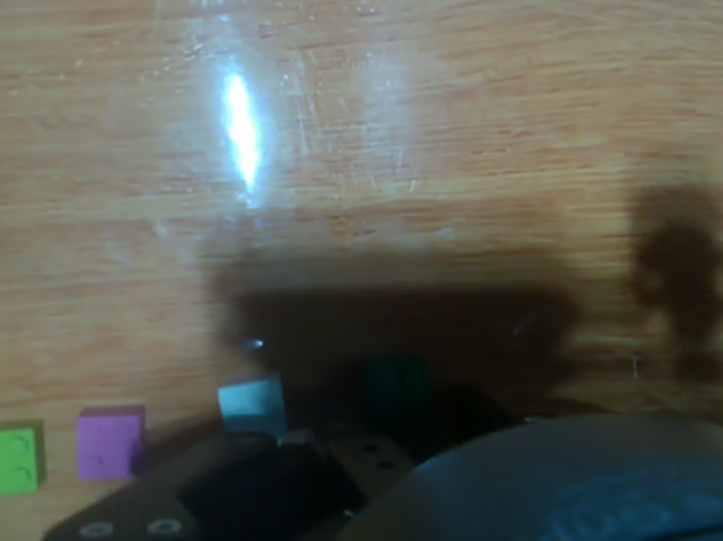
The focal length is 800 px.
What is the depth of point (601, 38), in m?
0.21
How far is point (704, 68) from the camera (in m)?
0.21
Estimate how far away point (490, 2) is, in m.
0.21
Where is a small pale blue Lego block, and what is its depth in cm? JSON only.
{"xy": [253, 404], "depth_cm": 20.5}
